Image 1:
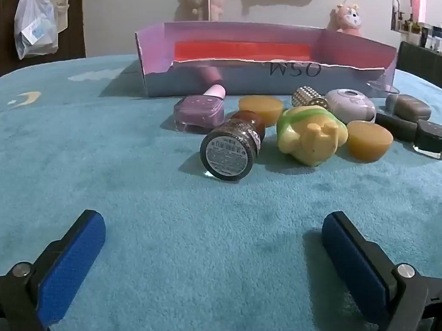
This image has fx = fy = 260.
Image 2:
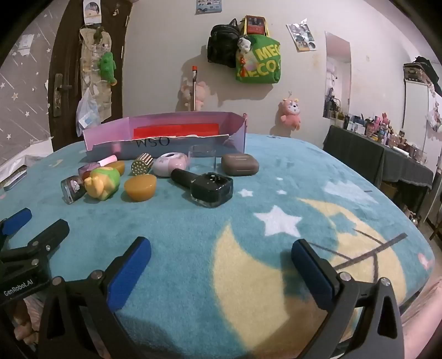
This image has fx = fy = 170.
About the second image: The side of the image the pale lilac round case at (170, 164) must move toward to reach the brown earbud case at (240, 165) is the right.
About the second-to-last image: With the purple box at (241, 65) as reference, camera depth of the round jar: closer.
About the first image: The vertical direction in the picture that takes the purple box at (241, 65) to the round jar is down.
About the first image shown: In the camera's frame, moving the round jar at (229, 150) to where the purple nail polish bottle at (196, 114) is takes 2cm to the left, 2cm up and 6cm forward.
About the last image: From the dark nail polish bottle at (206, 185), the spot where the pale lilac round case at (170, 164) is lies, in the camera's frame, 5cm to the left, 3cm up and 5cm forward.
